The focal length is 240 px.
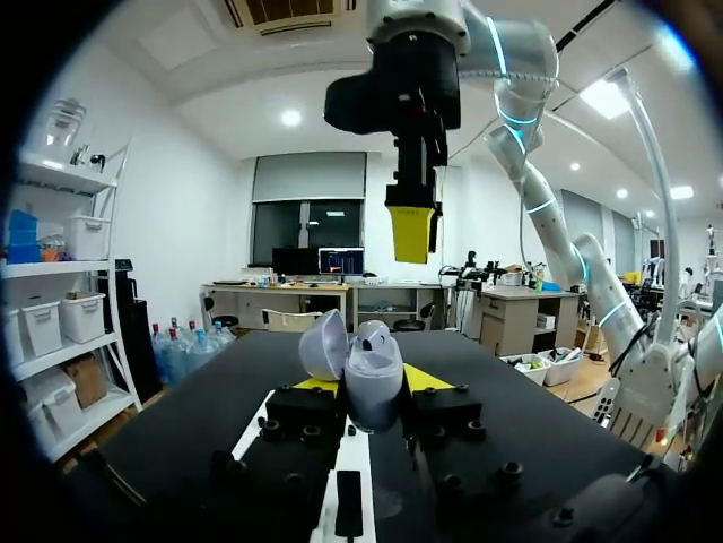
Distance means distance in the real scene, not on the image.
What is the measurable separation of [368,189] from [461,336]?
8.460 ft

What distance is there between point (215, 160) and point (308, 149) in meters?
1.236

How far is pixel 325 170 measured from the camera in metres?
2.888

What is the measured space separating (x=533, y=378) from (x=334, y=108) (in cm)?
180.9

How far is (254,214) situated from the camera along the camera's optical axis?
2.908m

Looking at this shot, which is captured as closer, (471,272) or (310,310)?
(471,272)

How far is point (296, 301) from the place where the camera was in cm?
274.0

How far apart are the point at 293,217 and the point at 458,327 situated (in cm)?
246.2

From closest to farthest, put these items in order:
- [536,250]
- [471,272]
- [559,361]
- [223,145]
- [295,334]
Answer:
1. [295,334]
2. [559,361]
3. [471,272]
4. [223,145]
5. [536,250]

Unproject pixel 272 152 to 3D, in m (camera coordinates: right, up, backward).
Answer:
(-1.331, 1.656, -2.670)

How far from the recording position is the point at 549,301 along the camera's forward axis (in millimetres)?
1776

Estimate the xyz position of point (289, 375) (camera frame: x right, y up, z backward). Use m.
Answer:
(-0.162, -0.193, -0.417)

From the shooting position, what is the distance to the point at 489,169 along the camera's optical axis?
2.700 meters

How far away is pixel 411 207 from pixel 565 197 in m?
4.338

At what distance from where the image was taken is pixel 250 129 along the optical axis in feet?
6.645

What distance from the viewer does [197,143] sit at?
1760 millimetres

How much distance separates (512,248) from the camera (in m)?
2.738

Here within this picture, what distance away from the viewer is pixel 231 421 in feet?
0.797

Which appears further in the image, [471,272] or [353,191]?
[353,191]

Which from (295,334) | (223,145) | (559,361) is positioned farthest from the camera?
(223,145)

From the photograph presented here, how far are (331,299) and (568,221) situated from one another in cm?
381.8

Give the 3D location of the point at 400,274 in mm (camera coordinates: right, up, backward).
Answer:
(339, 24, -2880)

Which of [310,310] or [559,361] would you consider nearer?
[559,361]
